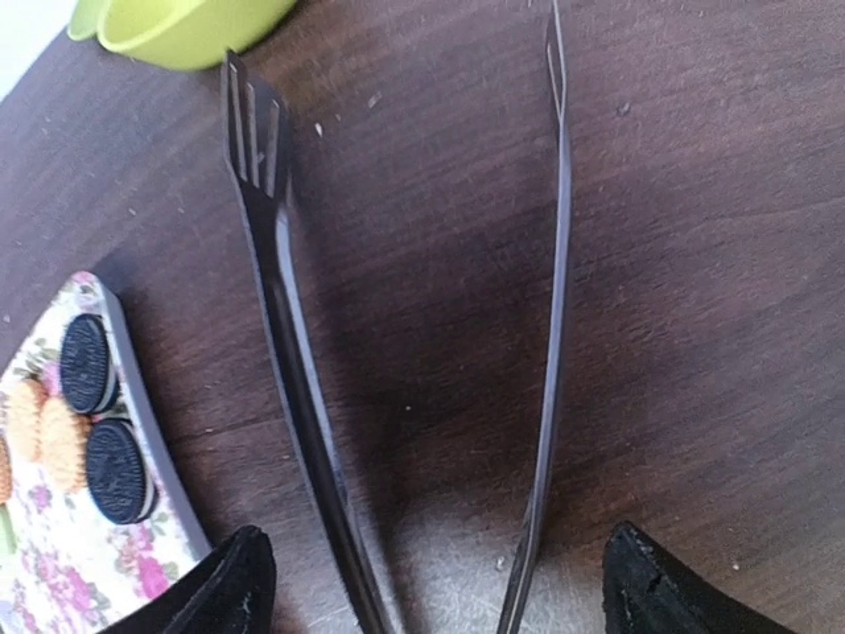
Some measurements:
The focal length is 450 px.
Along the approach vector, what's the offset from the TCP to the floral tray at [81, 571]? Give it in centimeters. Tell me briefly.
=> 3.0 cm.
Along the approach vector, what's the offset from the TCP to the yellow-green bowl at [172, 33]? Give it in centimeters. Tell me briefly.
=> 9.8 cm.
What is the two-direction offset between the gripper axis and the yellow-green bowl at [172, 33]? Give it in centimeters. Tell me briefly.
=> You'd move 10.1 cm to the left and 13.4 cm up.
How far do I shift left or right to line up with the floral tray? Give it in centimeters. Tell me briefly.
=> Maybe 19.0 cm to the left.
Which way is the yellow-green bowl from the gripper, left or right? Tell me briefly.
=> I'd say left.
